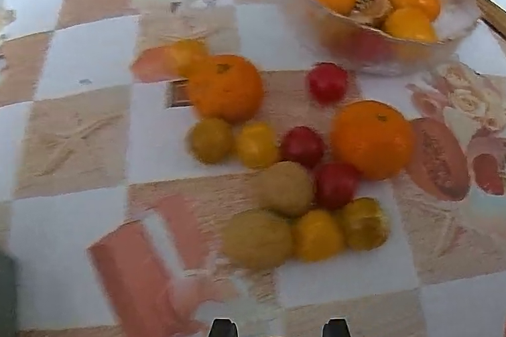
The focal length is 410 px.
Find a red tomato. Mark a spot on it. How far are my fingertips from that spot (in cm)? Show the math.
Where the fingertips would meet: pixel (279, 333), depth ≈ 13.1 cm
Red tomato: pixel (303, 147), depth ≈ 18.4 cm
Ahead = object depth − fingertip depth = 18.4 − 13.1 = 5.3 cm
Right of the fingertips ≈ 1.1 cm
Down from the fingertips ≈ -7.0 cm
Total distance = √(ahead² + right² + down²) = √(5.3² + 1.1² + (-7.0)²) = 8.8 cm
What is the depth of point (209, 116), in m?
0.188
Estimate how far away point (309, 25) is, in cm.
19.5
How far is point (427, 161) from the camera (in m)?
0.206
